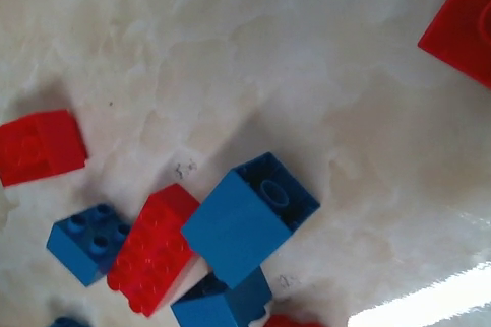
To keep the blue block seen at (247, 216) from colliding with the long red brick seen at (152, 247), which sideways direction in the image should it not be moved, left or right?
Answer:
left
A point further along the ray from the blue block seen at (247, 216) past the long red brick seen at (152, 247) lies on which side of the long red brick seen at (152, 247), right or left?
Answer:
left
